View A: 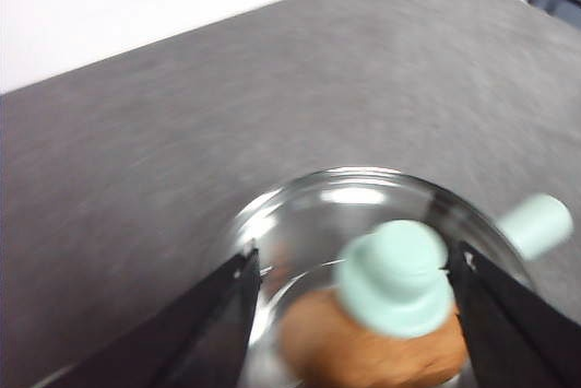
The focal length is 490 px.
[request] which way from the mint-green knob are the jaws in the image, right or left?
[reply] left
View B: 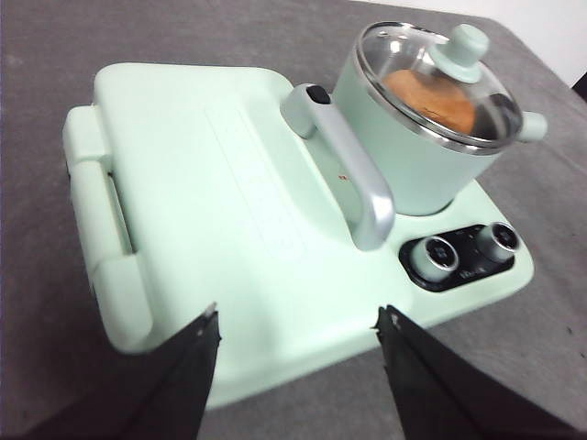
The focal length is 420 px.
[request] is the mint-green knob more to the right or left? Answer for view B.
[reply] right
